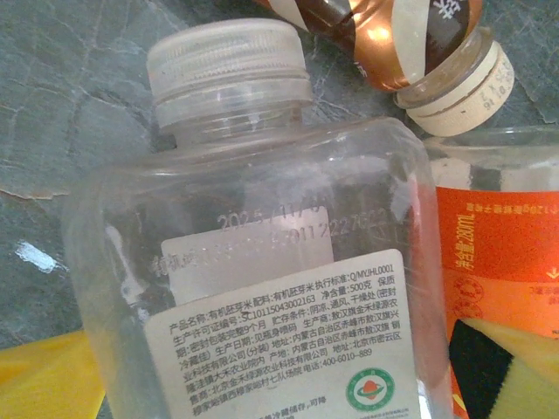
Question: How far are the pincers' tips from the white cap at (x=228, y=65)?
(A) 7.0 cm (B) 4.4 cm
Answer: (A)

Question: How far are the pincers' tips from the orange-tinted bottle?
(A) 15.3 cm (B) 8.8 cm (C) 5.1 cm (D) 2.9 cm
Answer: (B)

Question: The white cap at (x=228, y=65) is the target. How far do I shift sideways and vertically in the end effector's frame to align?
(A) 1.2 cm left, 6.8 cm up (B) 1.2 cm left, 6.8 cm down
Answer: (A)

